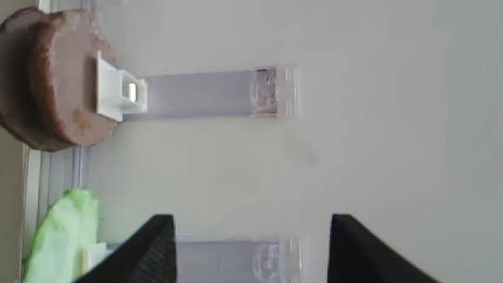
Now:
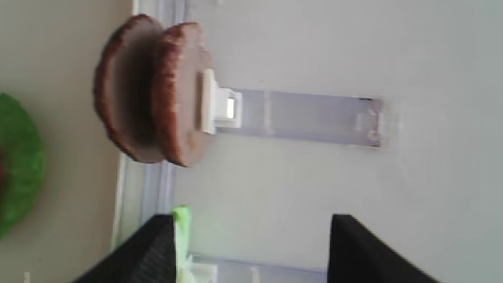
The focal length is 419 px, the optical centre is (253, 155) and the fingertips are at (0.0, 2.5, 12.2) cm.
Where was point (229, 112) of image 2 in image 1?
[131, 96]
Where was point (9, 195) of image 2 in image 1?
out of view
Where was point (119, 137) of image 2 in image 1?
[6, 120]
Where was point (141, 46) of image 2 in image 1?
[26, 32]
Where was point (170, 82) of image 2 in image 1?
[45, 56]
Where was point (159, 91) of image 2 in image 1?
[35, 66]
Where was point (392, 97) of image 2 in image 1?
[284, 65]
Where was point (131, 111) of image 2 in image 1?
[19, 95]
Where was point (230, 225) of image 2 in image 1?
[142, 208]
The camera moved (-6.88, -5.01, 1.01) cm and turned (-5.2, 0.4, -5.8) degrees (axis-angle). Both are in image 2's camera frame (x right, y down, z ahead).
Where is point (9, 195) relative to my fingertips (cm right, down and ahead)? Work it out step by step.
In image 1: out of view, so can't triangulate
Depth ~ 30.9 cm
Right of the camera ~ -17.7 cm
Down from the camera ~ 2.9 cm
Offset = (right, down, depth) - fingertips = (-17.7, 2.9, 30.9) - (0.0, 2.5, 12.2) = (-17.7, 0.4, 18.7) cm
Between the fingers? no
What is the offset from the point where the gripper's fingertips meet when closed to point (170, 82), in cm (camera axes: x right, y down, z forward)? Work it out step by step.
In image 1: (45, 56)
Lens distortion: small
Without the rotation = (45, 56) rotated by (5.2, -0.4, 5.8) degrees = (49, -7)
Parallax in x = 49 - 170 = -121 px
Pixels from centre = 49 - 253 = -204 px
Depth = (focal length * move right - pixels from centre * move ahead) / parallax = (419 * (-6.88) - (-204) * 1.01) / (-121) = (-2882.72 - (-206.04)) / (-121) = -2676.68 / (-121) = 22.1 cm
Right of the camera = (x - centre x) * depth / focal length = (170 - 253) * 22.1 / 419 = -4.4 cm
Down from the camera = (y - centre y) * depth / focal length = (82 - 155) * 22.1 / 419 = -3.9 cm
Offset = (right, down, depth) - fingertips = (-4.4, -3.9, 22.1) - (0.0, 2.5, 12.2) = (-4.4, -6.4, 9.9) cm
Between the fingers? no
